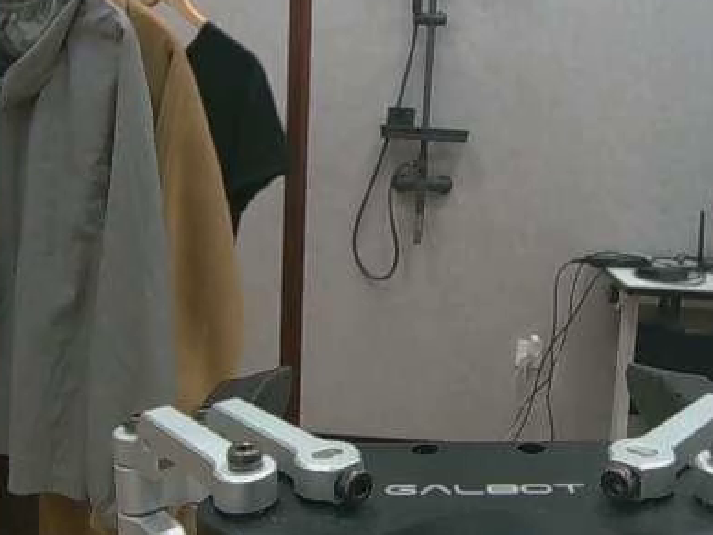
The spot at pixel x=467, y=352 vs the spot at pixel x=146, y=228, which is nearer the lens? The spot at pixel x=146, y=228
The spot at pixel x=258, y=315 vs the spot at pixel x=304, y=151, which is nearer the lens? The spot at pixel x=304, y=151
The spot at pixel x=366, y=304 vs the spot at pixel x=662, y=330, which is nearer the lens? The spot at pixel x=662, y=330
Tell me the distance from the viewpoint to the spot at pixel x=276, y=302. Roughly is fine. 2.6 meters
